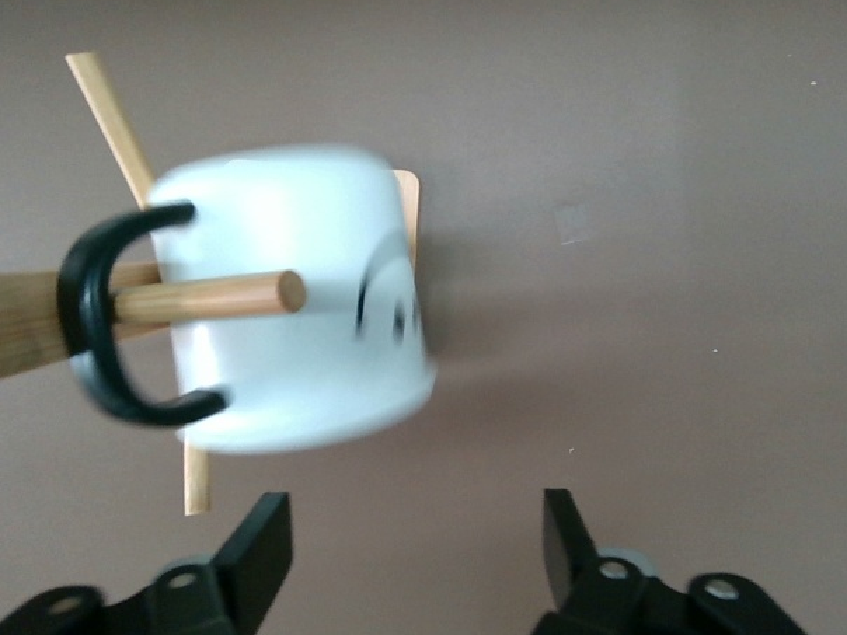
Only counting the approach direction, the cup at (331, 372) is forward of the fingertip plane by 1 cm.
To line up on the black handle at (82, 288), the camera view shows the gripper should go up.
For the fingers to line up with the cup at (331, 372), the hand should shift 3 cm to the left.
